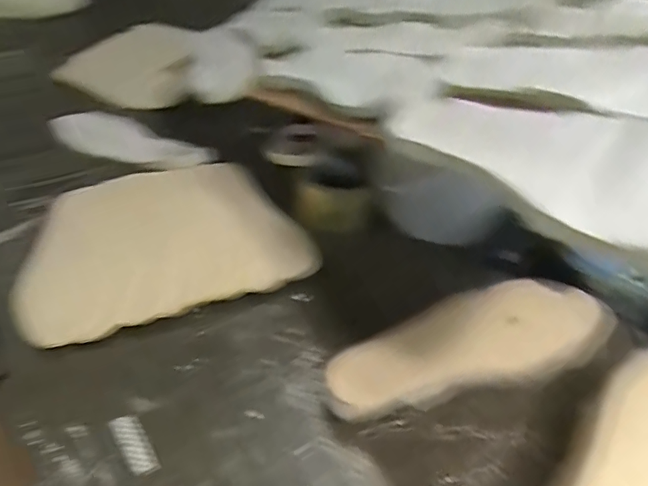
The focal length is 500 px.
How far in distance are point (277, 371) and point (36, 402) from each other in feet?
0.74

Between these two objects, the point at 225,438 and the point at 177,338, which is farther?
the point at 177,338

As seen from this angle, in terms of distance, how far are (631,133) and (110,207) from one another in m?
0.55

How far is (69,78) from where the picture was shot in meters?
0.97

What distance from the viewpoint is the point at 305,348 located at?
20.46 inches

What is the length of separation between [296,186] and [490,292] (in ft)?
0.90

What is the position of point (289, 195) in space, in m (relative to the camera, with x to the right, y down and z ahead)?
(-0.045, -0.062, 0.653)

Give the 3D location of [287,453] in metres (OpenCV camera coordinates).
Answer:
(-0.032, 0.183, 0.437)

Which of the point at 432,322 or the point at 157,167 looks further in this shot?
the point at 157,167

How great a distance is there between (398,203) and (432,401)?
10.24 inches

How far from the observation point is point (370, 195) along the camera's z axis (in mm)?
620

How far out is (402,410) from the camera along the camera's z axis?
453mm

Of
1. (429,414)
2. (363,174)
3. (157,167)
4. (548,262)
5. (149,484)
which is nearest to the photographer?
(149,484)

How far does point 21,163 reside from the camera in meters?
0.68

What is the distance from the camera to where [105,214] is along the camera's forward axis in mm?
618

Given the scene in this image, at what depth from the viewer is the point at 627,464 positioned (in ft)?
1.19

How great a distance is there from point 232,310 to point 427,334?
0.677ft

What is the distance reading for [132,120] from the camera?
2.721 feet

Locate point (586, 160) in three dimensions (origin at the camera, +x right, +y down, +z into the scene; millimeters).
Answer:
(159, -50, 305)

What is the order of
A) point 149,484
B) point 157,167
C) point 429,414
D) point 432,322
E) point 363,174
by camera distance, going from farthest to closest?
point 157,167, point 363,174, point 432,322, point 429,414, point 149,484

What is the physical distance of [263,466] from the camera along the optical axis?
0.43 m

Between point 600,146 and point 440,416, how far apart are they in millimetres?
270

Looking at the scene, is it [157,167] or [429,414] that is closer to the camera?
[429,414]
